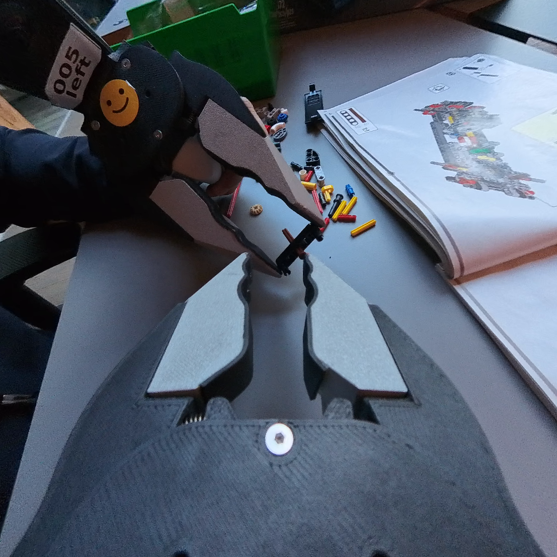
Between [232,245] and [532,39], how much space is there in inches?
17.70

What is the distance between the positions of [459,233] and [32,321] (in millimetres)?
619

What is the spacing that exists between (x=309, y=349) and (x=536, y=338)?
14.8 cm

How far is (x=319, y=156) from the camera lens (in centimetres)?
25.0

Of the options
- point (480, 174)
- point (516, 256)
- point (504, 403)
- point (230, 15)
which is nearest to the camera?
point (504, 403)

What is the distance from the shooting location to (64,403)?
185 millimetres

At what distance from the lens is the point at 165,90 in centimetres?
13.8

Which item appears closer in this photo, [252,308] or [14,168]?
[252,308]

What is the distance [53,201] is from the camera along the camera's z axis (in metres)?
0.260

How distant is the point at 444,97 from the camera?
0.817 feet

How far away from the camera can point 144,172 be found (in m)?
0.152

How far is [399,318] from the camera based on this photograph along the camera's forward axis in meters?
0.159

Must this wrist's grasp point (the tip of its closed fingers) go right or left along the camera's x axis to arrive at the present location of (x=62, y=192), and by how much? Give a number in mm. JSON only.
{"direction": "left", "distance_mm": 233}

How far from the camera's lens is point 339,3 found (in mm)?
412

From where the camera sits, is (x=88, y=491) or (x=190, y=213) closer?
(x=88, y=491)

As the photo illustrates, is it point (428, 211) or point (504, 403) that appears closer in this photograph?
point (504, 403)

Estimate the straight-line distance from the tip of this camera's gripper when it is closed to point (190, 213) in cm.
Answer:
6.4

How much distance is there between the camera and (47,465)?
0.164 metres

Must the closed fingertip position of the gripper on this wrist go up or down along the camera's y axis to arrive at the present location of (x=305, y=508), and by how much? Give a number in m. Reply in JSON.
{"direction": "down", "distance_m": 0.054}

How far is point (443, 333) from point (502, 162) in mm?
149

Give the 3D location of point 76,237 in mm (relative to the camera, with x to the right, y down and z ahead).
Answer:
(-286, -58, 331)

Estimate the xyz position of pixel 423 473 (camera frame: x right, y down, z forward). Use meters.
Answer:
(0.028, 0.038, 0.045)

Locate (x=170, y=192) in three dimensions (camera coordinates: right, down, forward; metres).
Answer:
(-0.071, -0.056, 0.153)

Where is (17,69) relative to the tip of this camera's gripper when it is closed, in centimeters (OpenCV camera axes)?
(-10.9, -7.4, -5.5)

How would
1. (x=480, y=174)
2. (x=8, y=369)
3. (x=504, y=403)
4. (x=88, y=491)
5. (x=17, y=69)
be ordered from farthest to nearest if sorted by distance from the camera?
(x=8, y=369)
(x=480, y=174)
(x=504, y=403)
(x=17, y=69)
(x=88, y=491)

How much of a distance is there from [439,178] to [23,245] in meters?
0.515

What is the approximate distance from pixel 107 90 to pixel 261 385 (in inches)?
8.16
